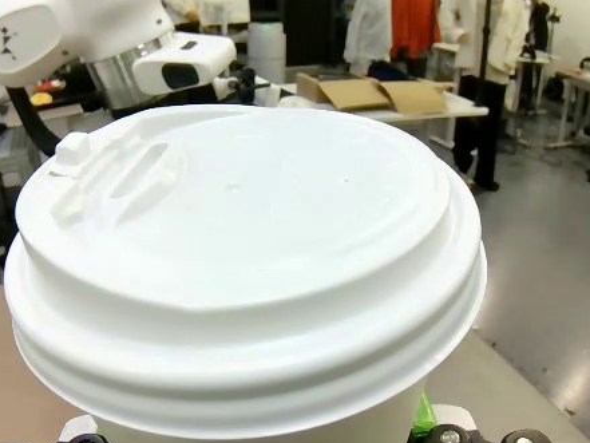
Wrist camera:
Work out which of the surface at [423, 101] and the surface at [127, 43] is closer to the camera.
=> The surface at [127, 43].
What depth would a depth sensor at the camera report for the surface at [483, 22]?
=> Approximately 258 centimeters.
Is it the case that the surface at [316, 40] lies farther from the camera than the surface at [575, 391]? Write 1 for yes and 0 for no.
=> 1
